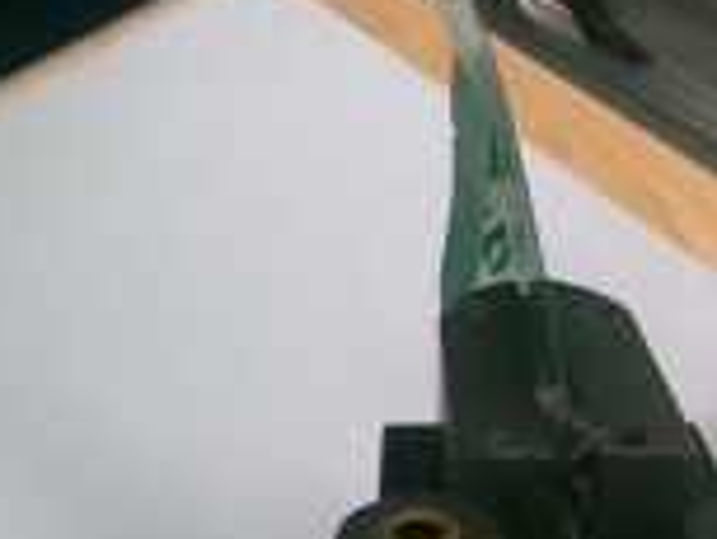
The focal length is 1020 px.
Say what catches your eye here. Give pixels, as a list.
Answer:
- pouch (489,189)

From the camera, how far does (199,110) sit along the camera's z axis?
56.0cm

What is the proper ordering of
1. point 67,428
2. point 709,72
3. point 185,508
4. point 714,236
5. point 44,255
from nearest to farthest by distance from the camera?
point 185,508 → point 67,428 → point 714,236 → point 44,255 → point 709,72

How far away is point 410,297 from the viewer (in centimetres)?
45.5

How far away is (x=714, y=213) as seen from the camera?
0.479m

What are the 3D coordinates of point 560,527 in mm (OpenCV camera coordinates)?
(16, 20, 77)

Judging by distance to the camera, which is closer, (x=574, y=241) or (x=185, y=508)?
(x=185, y=508)

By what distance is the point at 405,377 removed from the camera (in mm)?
428

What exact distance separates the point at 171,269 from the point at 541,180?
0.181 metres

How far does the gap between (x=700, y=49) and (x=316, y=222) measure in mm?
1167

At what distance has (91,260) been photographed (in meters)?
0.499

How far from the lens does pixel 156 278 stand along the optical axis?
0.485 m

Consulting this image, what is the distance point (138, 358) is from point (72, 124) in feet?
0.562

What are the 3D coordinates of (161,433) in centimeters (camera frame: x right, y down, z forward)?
(-8.1, 6.8, 42.8)

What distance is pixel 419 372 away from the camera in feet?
1.403

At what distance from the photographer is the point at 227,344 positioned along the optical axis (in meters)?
0.453

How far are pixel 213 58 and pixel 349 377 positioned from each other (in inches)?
9.43

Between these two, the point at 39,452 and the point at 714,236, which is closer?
the point at 39,452
